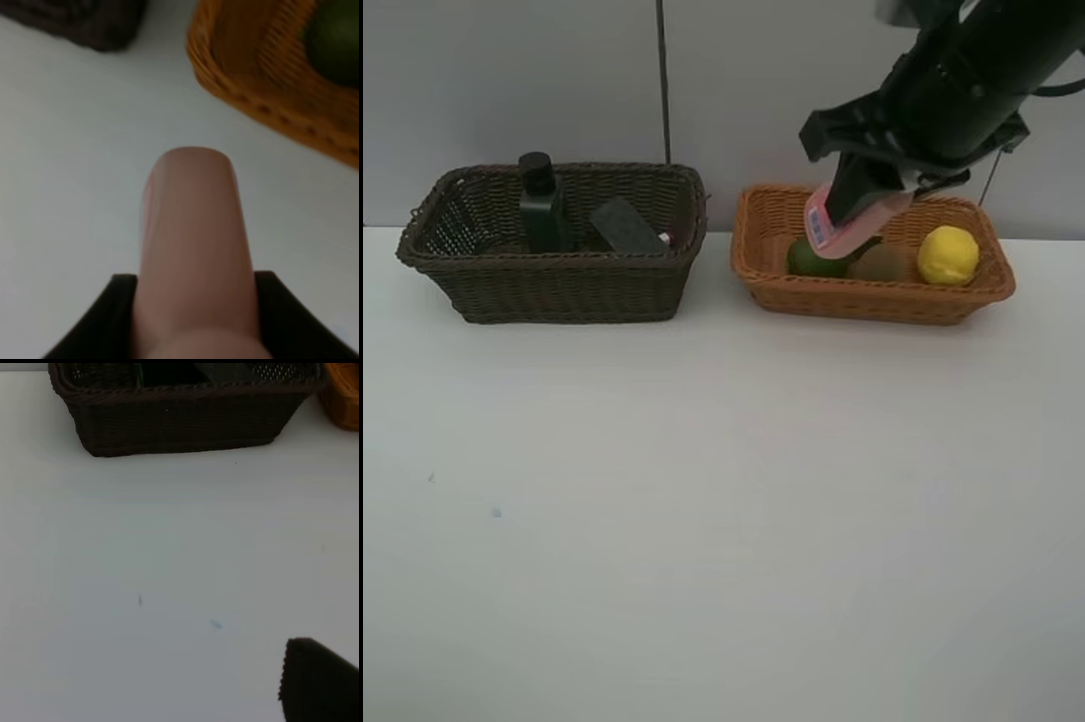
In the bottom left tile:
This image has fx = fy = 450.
- TCP to the dark basket at (x=182, y=408) along tool axis: 39 centimeters
- hand lateral shift for the dark basket at (x=182, y=408): 6 centimeters right
